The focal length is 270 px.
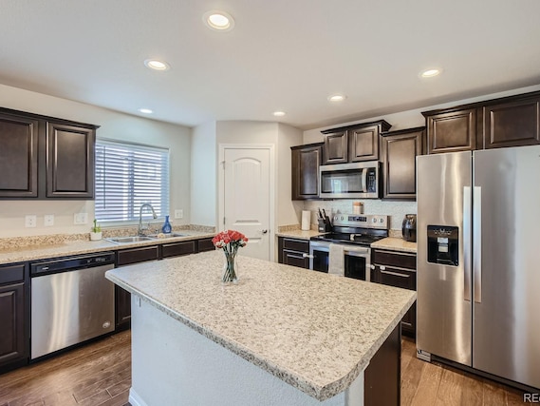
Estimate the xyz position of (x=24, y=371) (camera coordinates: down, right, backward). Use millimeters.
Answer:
(1391, -2029, -2319)

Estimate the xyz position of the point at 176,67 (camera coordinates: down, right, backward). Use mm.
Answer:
(-1125, -765, -2267)

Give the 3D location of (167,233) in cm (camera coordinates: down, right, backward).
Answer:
(42, -140, -378)

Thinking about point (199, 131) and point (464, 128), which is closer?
point (464, 128)

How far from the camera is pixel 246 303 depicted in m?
1.29

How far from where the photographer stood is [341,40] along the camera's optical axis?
1833 mm

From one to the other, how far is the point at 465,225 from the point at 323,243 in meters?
1.51

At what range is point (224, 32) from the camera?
1.78 meters

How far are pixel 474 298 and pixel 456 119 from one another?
66.4 inches

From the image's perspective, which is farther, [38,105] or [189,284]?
[38,105]

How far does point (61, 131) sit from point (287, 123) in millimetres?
2635

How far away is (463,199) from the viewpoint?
2.15 metres

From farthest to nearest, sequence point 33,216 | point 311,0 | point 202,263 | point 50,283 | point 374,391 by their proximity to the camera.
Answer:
point 33,216 > point 50,283 > point 202,263 > point 311,0 > point 374,391

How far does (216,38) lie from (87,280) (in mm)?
2448

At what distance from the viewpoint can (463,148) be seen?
256 cm

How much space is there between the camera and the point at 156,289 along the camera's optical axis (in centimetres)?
148

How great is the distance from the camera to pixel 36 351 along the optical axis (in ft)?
7.84

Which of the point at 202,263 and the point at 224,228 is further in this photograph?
the point at 224,228

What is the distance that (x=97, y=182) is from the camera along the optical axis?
11.1 ft

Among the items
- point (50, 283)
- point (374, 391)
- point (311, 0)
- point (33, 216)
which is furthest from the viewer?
point (33, 216)

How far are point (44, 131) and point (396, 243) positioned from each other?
372 cm

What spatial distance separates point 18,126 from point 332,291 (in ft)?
10.1

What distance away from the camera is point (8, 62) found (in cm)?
224
